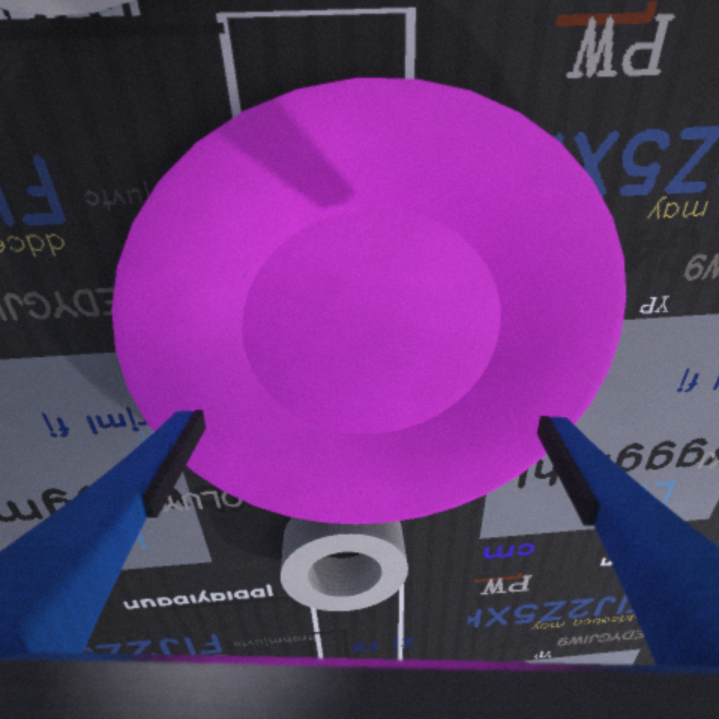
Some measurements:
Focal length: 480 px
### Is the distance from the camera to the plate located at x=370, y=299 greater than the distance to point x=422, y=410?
no

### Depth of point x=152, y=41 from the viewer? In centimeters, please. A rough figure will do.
roughly 11 cm

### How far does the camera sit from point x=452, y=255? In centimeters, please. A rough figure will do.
roughly 15 cm

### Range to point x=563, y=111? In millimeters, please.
roughly 129 mm

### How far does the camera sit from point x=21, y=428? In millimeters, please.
roughly 178 mm

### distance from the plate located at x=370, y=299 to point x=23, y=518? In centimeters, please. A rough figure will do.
roughly 17 cm

